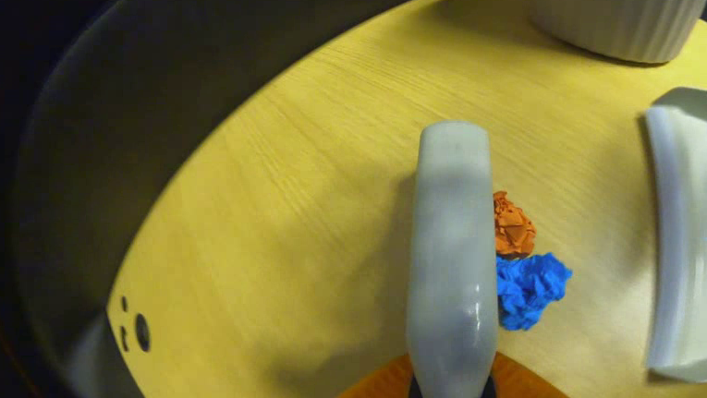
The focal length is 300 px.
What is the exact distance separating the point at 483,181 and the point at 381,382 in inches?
4.46

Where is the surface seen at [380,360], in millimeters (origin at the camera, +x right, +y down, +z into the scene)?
(9, 112, 158)

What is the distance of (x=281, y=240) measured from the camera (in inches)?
8.62

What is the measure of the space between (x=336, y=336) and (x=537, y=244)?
0.14m

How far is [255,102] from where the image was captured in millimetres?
327

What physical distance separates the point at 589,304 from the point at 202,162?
39.2 centimetres

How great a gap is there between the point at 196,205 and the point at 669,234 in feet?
1.36

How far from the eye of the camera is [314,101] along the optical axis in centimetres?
27.8

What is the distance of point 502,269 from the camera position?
133mm

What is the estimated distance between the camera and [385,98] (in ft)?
0.79

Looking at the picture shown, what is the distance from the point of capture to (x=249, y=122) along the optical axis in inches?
12.25

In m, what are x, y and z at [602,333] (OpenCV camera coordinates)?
(0.134, 0.088, 0.105)

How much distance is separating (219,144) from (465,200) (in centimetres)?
29.8

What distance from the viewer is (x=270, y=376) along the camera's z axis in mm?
181

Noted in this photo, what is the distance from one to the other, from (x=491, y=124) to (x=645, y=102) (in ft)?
0.53

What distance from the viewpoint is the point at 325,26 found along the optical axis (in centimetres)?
30.8

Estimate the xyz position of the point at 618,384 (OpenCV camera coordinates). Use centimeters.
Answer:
(14.2, 12.5, 8.4)

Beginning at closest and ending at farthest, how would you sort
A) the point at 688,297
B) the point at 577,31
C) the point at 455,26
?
1. the point at 688,297
2. the point at 577,31
3. the point at 455,26

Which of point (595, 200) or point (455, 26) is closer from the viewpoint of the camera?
point (595, 200)

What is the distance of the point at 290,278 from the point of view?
202 millimetres

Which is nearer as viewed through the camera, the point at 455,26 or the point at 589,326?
the point at 589,326

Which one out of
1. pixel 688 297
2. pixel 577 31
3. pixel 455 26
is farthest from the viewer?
pixel 455 26
